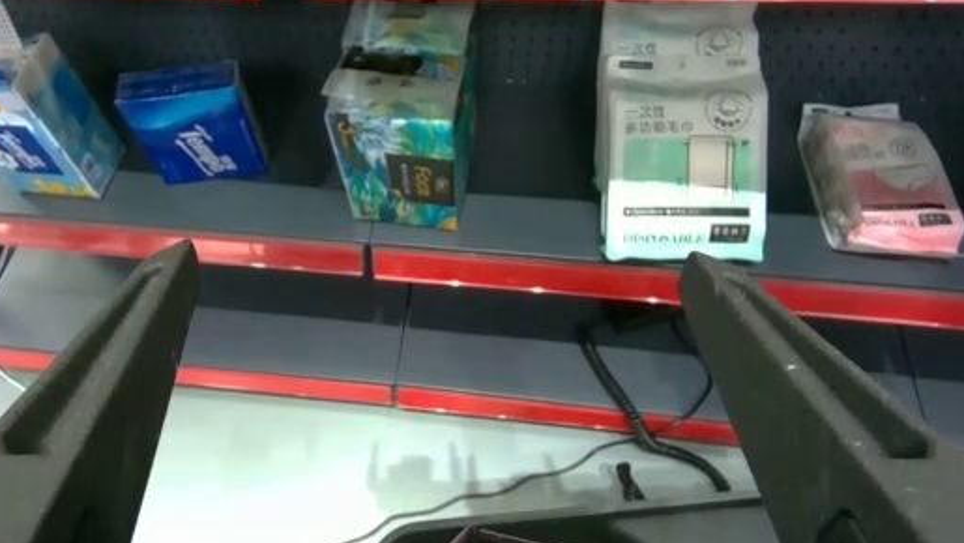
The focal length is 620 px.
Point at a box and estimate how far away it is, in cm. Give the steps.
Pixel: (184, 107)
Endpoints: (135, 131), (254, 118)
Apparent span = sqrt((254 - 135)^2 + (131 - 118)^2) = 120 px
True span ≈ 14.6 cm
Depth = focal length * true span / apparent span = 620 * 14.6 / 120 = 75.4 cm
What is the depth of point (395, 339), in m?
1.103
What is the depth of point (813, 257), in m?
0.709
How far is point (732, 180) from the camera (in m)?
0.687
